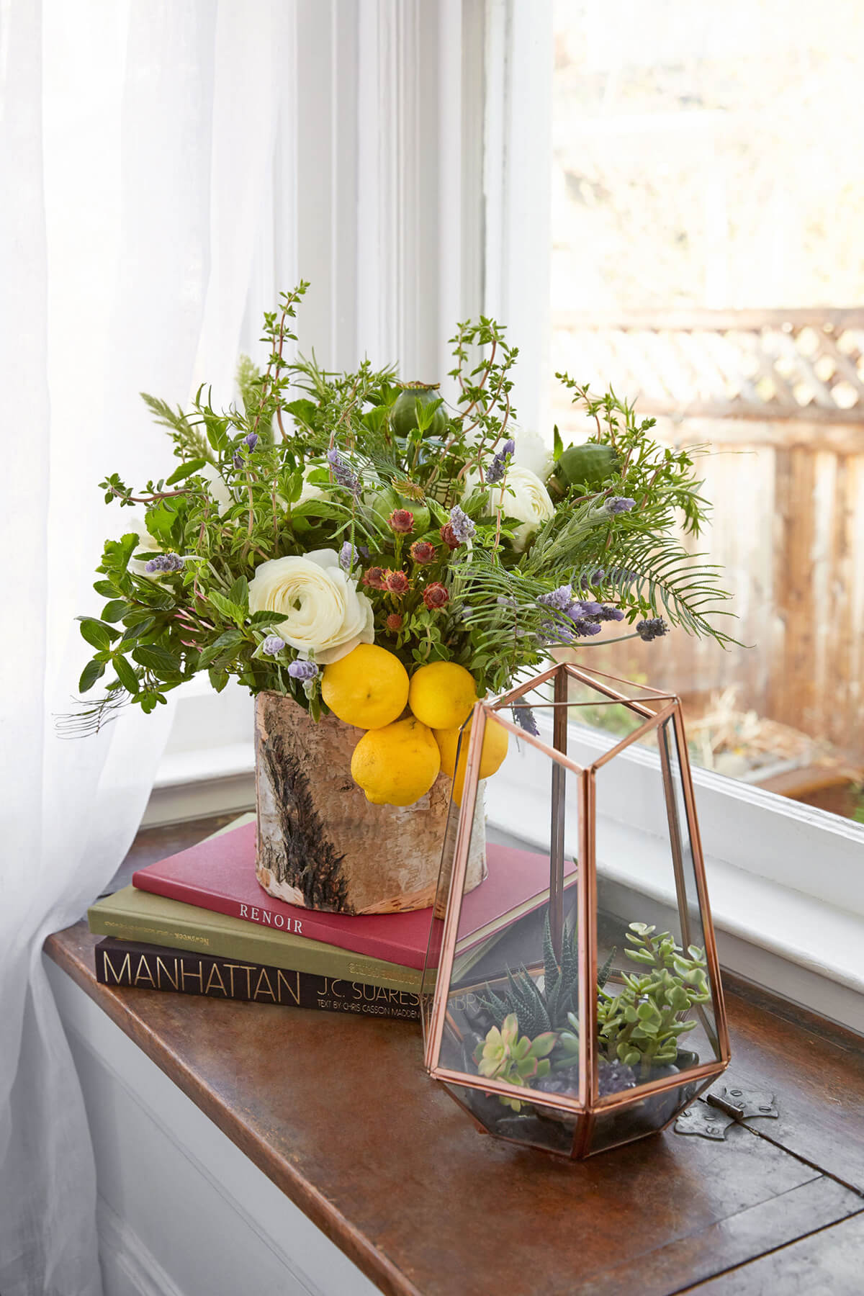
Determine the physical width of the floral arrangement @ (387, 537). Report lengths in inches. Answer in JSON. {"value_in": 15.0}
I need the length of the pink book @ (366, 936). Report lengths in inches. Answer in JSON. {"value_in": 11.5}
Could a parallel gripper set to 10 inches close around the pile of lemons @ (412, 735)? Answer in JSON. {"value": true}
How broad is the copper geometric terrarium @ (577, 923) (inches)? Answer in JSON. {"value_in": 6.3}
